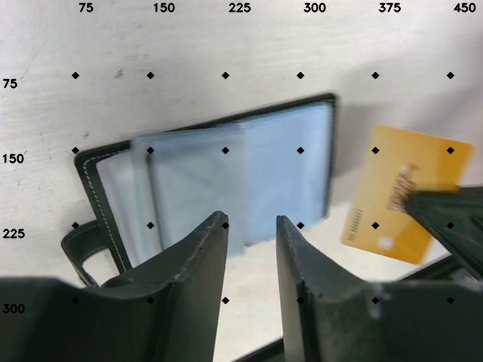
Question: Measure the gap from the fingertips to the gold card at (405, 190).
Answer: 102 mm

